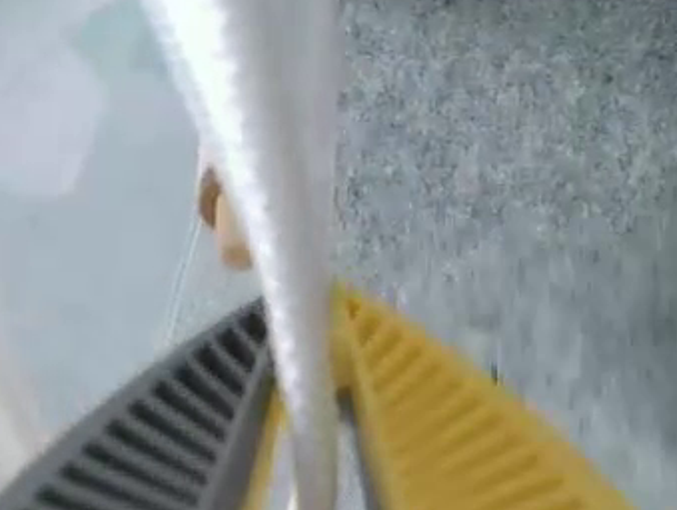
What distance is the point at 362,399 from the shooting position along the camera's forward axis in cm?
8.3

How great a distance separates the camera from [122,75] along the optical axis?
301 millimetres

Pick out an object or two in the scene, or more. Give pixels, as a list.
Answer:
- clear pouch (0, 7)

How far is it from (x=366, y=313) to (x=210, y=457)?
2.7 cm

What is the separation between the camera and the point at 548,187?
0.26 metres

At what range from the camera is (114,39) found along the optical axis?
300 mm

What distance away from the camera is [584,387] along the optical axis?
0.27 m

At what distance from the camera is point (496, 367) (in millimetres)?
276

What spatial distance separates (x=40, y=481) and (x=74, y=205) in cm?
26.0

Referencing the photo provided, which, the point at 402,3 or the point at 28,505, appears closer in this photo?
the point at 28,505

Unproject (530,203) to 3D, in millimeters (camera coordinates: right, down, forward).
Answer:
(56, -15, 263)

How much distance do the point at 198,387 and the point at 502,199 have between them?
19.5cm

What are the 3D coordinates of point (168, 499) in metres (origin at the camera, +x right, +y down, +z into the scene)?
(-0.012, 0.017, 0.067)

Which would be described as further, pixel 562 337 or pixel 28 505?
pixel 562 337

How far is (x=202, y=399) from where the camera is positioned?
0.264ft

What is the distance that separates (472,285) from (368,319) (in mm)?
184

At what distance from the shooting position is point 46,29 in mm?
305

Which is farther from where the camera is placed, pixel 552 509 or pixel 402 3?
pixel 402 3
